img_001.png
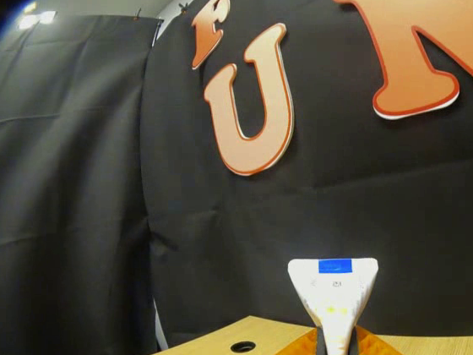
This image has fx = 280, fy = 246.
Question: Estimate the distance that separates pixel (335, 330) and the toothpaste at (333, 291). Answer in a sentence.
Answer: The distance of pixel (335, 330) from the toothpaste at (333, 291) is about 2.7cm.

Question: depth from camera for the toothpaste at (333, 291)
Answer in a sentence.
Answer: The toothpaste at (333, 291) is at a depth of 12.3cm.

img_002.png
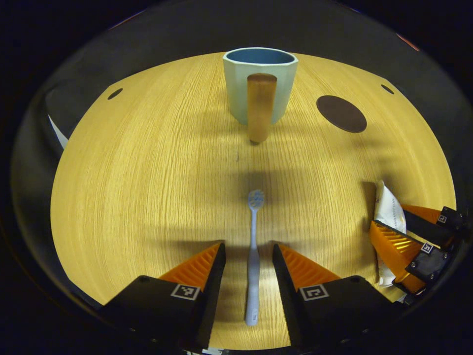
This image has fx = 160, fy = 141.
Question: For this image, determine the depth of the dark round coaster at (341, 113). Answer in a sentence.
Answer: The depth at the dark round coaster at (341, 113) is 23.1cm.

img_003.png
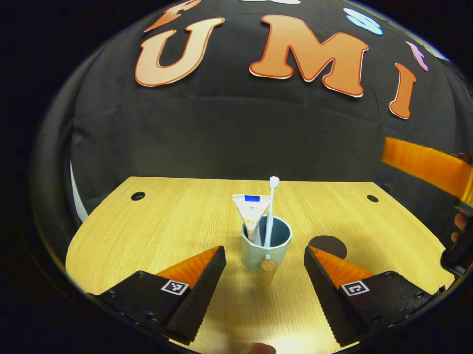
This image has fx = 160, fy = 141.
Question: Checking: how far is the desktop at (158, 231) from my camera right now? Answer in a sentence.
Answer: The distance between the lens and the desktop at (158, 231) is 32.6cm.

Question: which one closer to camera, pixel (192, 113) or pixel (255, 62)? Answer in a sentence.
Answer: In the comparison between pixel (192, 113) and pixel (255, 62), the closer to the camera is pixel (255, 62).

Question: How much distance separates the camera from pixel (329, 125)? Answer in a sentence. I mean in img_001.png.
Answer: The camera sees pixel (329, 125) at a depth of 38.5cm.

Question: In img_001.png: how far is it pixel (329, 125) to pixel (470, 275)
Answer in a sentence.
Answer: A straight line from pixel (329, 125) to pixel (470, 275) would be 31.8cm long.

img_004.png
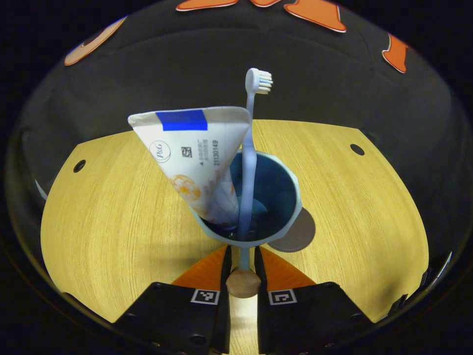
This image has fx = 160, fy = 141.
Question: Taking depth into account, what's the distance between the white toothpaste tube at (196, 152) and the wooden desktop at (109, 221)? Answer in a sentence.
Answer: The white toothpaste tube at (196, 152) and the wooden desktop at (109, 221) sit about 25.2cm from each other.

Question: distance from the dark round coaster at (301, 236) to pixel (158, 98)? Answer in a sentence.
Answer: Taking depth into account, the dark round coaster at (301, 236) and pixel (158, 98) are 46.7cm apart.

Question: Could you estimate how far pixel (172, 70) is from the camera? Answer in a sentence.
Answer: The image puts pixel (172, 70) at a depth of 27.0cm.

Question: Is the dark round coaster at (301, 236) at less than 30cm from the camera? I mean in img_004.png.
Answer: Yep

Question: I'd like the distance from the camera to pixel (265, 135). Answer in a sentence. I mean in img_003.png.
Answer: The distance from the camera to pixel (265, 135) is 48.6cm.

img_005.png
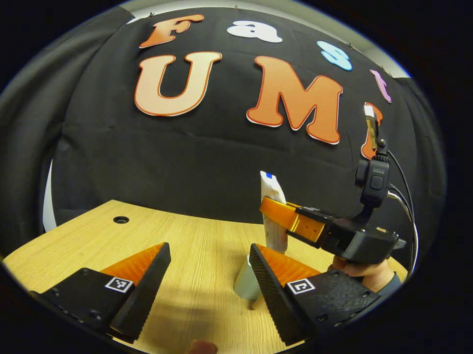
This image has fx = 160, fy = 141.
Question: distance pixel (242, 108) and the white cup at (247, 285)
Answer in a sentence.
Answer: The 3D distance between pixel (242, 108) and the white cup at (247, 285) comes to 55.0cm.

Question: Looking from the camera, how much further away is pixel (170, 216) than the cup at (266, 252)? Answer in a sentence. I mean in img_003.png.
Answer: Along the optical axis, pixel (170, 216) is offset behind the cup at (266, 252) by 21.0cm.

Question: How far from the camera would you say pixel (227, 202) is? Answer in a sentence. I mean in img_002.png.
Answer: Pixel (227, 202) lies at roughly 18.2cm from the camera.

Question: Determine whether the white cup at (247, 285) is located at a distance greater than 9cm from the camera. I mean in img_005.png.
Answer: Yep

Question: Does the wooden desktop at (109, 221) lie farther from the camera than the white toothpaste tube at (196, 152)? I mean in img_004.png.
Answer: Yep

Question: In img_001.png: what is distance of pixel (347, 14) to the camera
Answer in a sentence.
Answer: From where the picture was taken, pixel (347, 14) is about 33.3cm away.

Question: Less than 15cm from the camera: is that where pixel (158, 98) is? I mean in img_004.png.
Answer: Nope

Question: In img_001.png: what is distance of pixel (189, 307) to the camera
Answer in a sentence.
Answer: From where the picture was taken, pixel (189, 307) is about 71.5cm away.

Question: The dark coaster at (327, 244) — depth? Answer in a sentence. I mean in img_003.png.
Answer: The camera is separated from the dark coaster at (327, 244) by 27.0cm.

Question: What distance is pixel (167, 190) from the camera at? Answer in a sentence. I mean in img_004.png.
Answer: Pixel (167, 190) has a depth from the camera of 23.9cm.

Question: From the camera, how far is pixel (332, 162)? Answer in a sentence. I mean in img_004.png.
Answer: The distance between the lens and pixel (332, 162) is 28.7cm.

